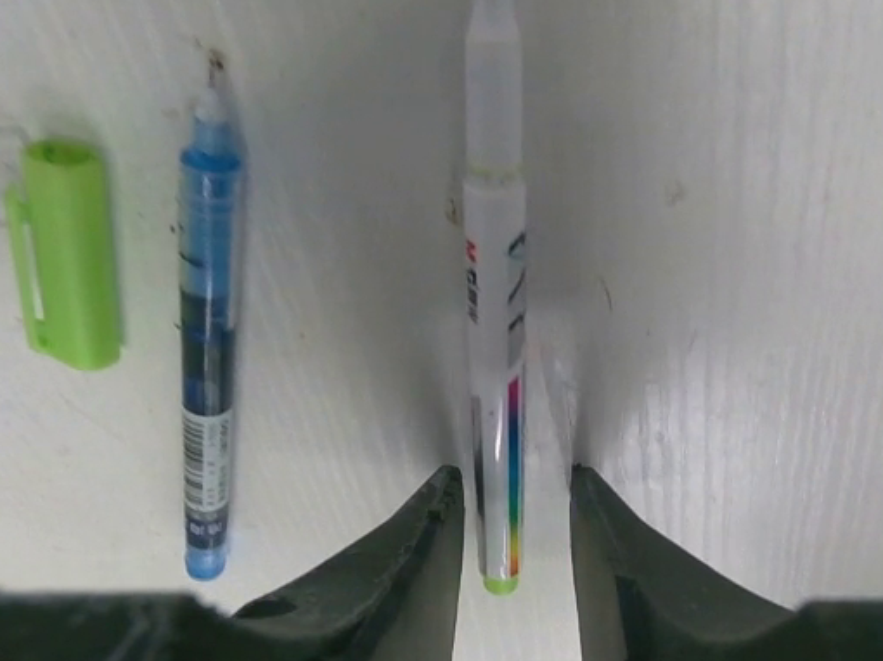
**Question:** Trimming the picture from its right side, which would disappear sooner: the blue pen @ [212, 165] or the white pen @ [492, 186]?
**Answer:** the white pen

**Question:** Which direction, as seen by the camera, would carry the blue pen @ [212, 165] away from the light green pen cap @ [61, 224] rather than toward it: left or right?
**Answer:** right

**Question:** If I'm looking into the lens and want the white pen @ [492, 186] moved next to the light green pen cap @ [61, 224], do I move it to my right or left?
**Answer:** right

